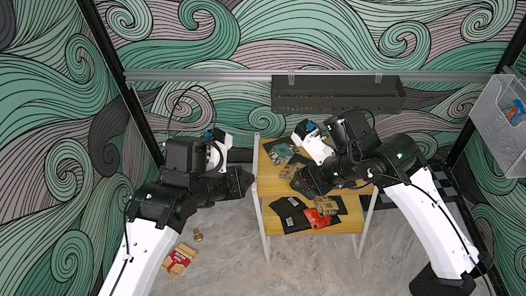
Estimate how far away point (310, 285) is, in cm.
91.2
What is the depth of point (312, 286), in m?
0.910
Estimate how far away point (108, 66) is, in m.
0.932
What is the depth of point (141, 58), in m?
0.945
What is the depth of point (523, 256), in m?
0.888
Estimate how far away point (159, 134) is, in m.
1.168
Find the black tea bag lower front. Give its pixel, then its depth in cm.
(298, 221), 86.0 cm
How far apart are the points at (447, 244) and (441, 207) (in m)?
0.057
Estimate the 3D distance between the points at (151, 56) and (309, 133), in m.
0.660
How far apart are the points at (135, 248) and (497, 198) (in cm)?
107.0
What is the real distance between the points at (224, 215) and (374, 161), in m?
0.728
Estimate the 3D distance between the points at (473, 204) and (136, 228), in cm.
113.1
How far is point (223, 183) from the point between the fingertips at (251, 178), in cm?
11.8
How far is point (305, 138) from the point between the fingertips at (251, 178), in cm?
17.7
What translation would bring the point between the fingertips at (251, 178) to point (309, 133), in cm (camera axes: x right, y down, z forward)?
12.8, -8.6, -10.6
